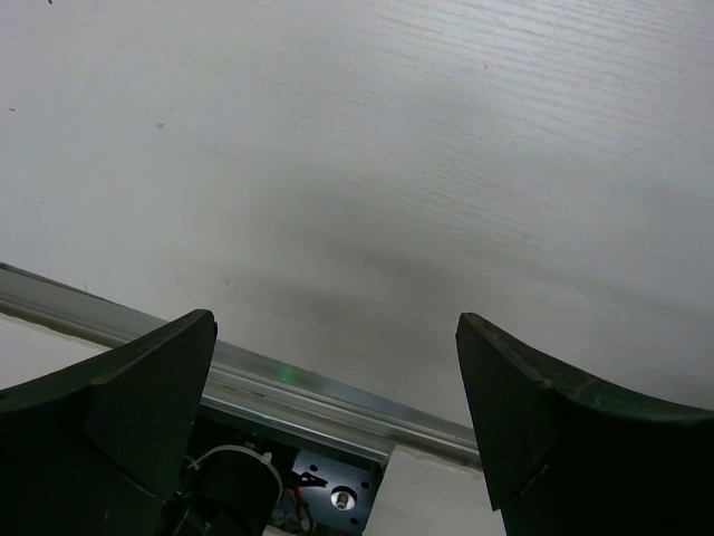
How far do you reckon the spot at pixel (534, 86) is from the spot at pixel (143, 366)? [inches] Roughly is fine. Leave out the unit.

9

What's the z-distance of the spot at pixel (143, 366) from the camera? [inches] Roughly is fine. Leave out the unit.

4

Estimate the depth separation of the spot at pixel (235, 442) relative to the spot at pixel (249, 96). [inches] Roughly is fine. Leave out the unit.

3

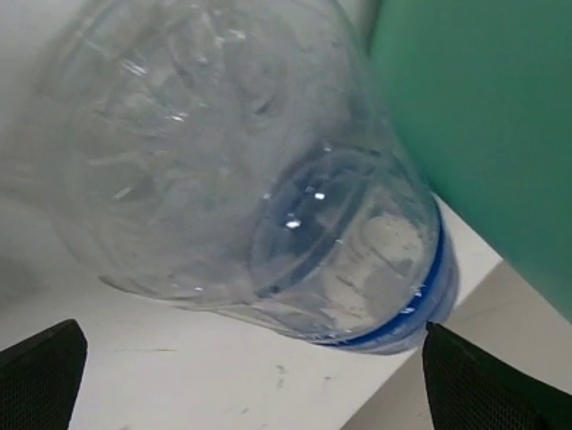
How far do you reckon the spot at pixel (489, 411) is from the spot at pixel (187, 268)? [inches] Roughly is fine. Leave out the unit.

5

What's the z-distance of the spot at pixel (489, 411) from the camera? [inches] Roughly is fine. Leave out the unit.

4

